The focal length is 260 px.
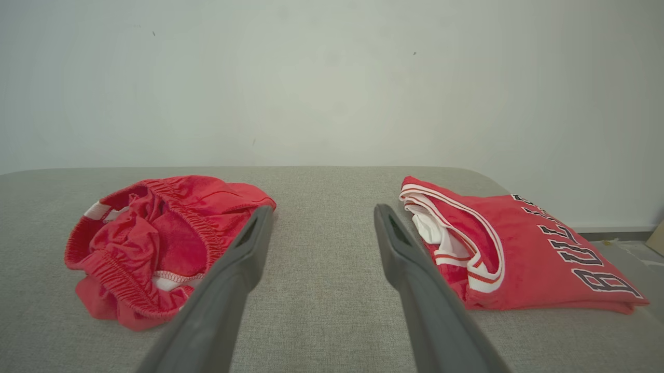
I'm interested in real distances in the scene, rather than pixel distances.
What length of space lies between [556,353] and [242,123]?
67.3 cm

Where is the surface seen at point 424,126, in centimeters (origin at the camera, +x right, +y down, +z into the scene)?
(23.3, -19.8, 63.4)

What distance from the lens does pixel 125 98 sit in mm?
589

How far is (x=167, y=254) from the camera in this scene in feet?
0.695

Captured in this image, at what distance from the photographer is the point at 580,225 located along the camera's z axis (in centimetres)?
76.9

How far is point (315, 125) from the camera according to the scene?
63.1 centimetres

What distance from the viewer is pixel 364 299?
0.228 metres

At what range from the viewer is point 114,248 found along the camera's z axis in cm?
19.3

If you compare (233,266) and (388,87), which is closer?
(233,266)

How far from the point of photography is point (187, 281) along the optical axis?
0.690ft

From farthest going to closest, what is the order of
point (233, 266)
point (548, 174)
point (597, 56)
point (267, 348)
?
point (548, 174)
point (597, 56)
point (267, 348)
point (233, 266)

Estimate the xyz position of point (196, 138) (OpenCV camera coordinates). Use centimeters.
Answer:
(-34.3, -17.2, 64.2)

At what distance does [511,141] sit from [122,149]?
3.351ft

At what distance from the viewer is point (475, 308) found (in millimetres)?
214

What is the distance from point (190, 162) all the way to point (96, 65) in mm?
288

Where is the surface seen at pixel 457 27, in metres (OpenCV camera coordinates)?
(0.270, -0.382, 0.530)

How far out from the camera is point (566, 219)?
0.759m

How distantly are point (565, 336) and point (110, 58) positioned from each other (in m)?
0.894

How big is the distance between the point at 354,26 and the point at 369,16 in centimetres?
3.7

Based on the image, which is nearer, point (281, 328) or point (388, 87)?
point (281, 328)

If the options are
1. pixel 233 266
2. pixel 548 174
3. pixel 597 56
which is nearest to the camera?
pixel 233 266

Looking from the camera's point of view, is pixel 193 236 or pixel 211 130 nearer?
pixel 193 236

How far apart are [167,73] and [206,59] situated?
0.324 feet
